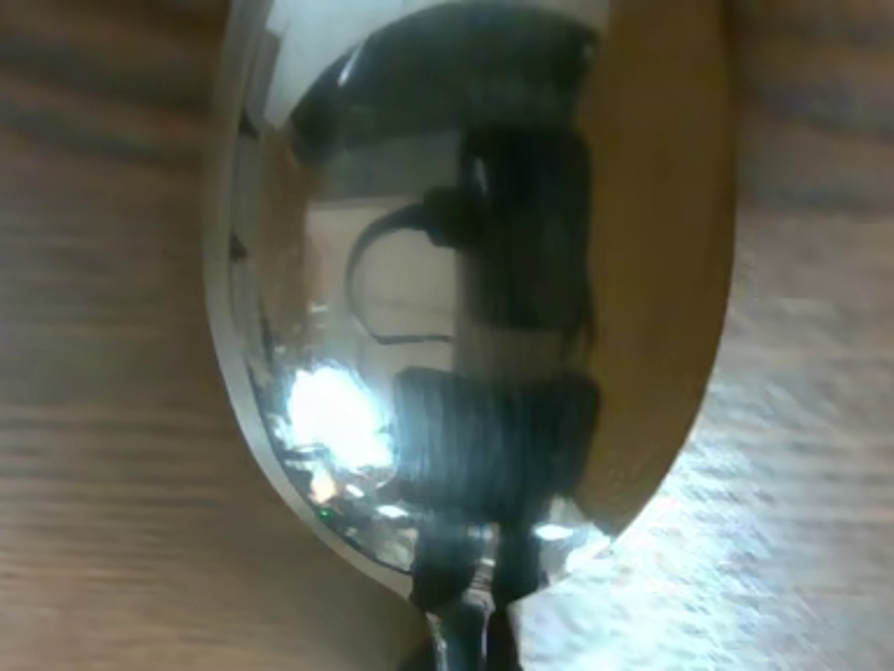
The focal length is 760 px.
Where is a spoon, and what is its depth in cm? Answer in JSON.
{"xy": [473, 201], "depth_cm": 6.3}
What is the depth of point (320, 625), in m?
0.09
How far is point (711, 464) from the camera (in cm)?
8.0
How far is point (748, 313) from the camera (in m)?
0.07
